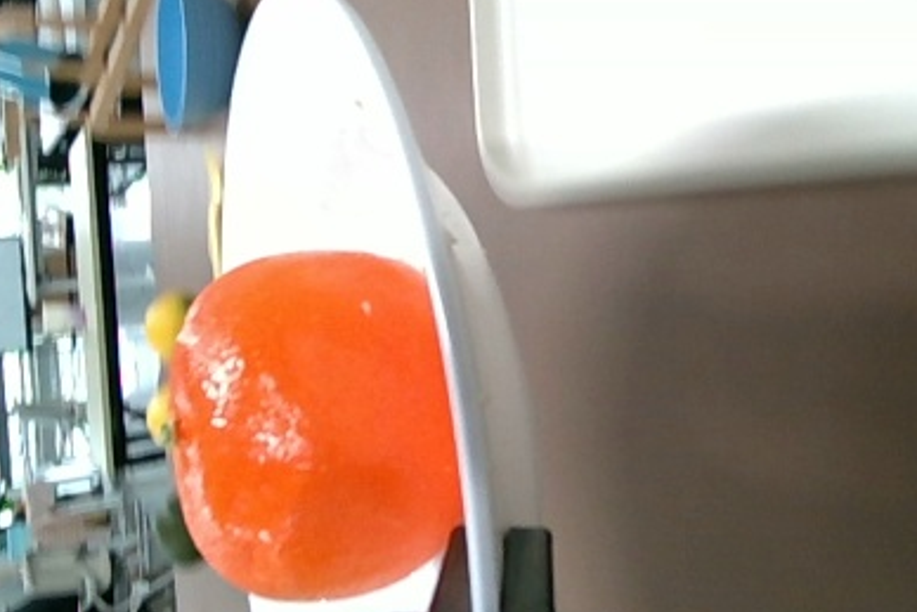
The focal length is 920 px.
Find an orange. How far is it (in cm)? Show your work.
Position in the image: (313, 454)
Edge pixels: (284, 257), (335, 596)
Size in the image = √((335 − 284)² + (596 − 257)²) = 343 px
True size ≈ 6.3 cm
Depth = focal length × true size ÷ size in the image = 920 × 6.3 ÷ 343 = 16.9 cm
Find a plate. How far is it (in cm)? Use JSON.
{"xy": [329, 171], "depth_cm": 23.2}
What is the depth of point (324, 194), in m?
0.237
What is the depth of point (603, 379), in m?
0.346
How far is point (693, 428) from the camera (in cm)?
30.3
